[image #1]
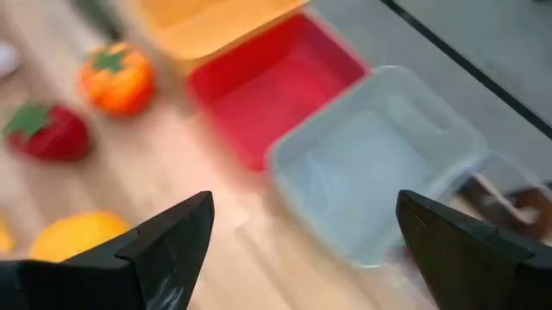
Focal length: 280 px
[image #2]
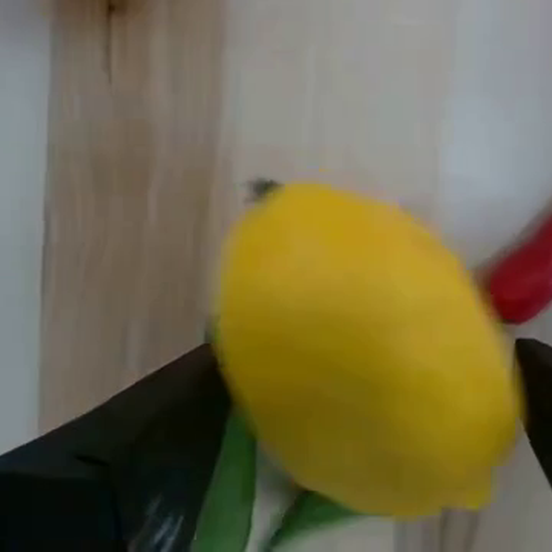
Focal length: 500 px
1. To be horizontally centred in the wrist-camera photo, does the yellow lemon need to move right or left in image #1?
Right
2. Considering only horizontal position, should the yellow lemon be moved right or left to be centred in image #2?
Left
